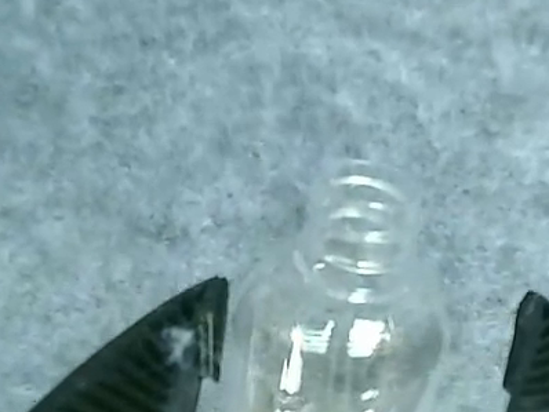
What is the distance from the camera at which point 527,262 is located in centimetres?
13.4

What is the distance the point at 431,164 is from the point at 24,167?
84mm

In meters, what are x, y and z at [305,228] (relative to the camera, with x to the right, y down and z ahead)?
(0.007, 0.005, 0.132)

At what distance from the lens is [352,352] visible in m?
0.141

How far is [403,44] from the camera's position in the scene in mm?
114

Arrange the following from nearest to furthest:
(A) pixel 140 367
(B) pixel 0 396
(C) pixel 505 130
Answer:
1. (A) pixel 140 367
2. (C) pixel 505 130
3. (B) pixel 0 396

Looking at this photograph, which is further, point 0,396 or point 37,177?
point 0,396

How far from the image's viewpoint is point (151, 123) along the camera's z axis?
124 millimetres

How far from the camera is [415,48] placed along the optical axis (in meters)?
0.114

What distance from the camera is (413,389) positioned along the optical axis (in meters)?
0.150

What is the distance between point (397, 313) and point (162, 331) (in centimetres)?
5.6

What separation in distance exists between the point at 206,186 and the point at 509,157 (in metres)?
0.062

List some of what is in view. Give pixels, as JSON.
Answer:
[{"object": "clear bottle", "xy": [357, 335]}]

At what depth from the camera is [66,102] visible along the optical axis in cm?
12.3

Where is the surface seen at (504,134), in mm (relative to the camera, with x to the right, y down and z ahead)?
(45, -14, 121)

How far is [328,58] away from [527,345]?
0.061 meters

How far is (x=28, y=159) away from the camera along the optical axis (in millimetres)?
130

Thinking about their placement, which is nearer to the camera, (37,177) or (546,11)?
(546,11)
